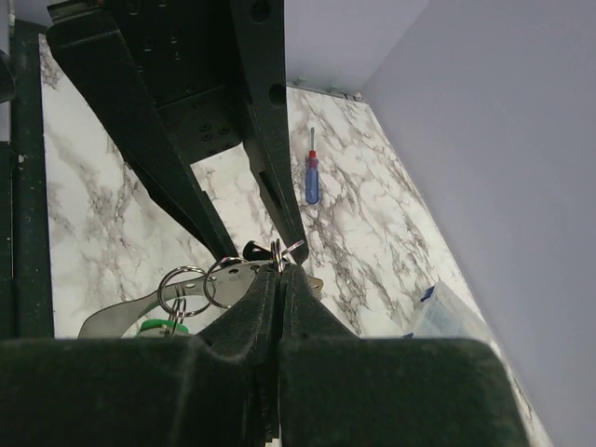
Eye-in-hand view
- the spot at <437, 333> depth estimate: 57 cm
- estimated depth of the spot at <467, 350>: 3 cm
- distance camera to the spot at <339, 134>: 80 cm
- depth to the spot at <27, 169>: 44 cm
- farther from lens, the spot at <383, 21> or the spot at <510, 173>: the spot at <383, 21>
